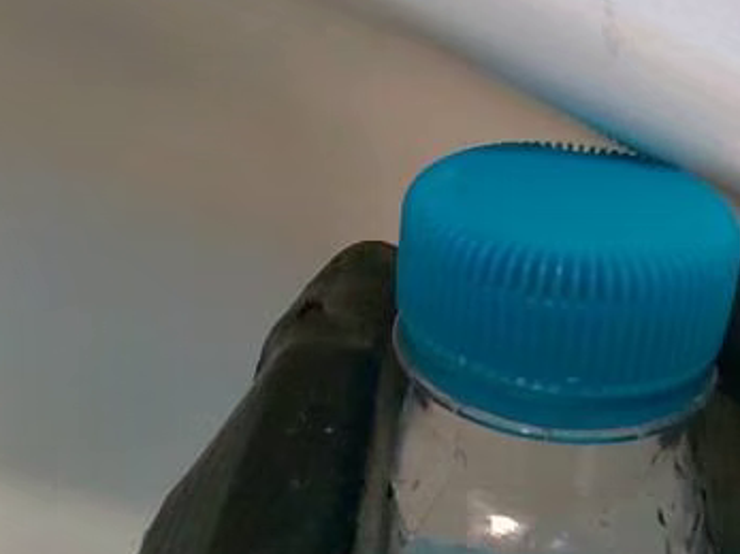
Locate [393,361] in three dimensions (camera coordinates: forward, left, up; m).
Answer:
(0.073, -0.002, -0.007)

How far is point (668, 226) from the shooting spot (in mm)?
69

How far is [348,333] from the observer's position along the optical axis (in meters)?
0.07

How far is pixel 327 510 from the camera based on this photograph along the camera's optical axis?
60mm

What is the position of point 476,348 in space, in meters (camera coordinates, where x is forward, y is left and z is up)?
(0.067, -0.008, -0.006)

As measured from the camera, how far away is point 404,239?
73mm

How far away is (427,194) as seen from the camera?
0.07 meters

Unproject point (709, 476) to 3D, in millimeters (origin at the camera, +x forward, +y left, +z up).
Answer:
(72, -29, -17)

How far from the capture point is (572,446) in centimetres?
6.9

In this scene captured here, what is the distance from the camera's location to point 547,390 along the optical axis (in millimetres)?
66

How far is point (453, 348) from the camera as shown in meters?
0.07

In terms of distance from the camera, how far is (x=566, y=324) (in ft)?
0.21
